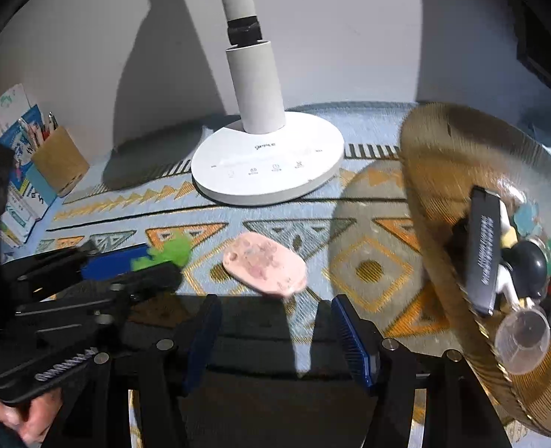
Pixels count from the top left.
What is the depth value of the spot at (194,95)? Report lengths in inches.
It's roughly 10.8 in from the lens.
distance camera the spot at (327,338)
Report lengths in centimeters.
About 11.4 cm from the camera.
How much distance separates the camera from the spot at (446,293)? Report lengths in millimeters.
It's 63 mm away.
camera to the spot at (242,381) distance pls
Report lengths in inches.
Depth: 4.1 in.
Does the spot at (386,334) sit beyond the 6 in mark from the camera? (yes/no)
no
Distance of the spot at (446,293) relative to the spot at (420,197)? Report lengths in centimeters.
About 3.7 cm apart.
